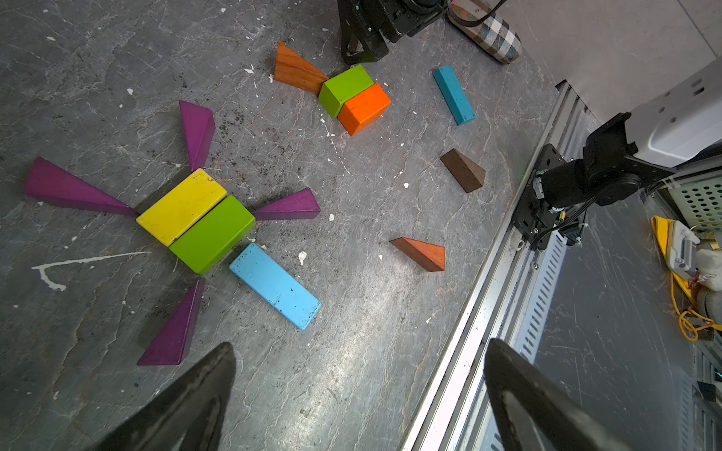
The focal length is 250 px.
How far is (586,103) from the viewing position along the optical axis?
22.92 inches

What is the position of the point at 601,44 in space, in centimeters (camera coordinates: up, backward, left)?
(31.9, -50.0, -48.2)

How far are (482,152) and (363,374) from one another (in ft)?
1.137

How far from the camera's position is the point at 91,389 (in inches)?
7.12

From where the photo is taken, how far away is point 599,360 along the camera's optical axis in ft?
1.285

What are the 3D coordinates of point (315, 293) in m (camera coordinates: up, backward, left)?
(-0.074, -0.255, 0.045)

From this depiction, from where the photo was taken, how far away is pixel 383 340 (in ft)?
0.889

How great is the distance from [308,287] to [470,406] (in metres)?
0.231

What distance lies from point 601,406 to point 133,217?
2.049 feet

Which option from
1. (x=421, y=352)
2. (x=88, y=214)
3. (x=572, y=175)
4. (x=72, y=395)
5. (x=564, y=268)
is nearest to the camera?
(x=72, y=395)

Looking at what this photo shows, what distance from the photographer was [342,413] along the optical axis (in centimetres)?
23.9

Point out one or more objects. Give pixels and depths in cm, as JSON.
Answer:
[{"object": "blue bar", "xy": [275, 285], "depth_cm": 22.9}]

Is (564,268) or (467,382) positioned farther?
(564,268)

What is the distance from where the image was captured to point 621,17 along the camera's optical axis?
1.512ft

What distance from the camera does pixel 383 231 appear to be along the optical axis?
301mm

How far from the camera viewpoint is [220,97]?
0.264 metres

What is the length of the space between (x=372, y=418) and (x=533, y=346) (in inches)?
9.79
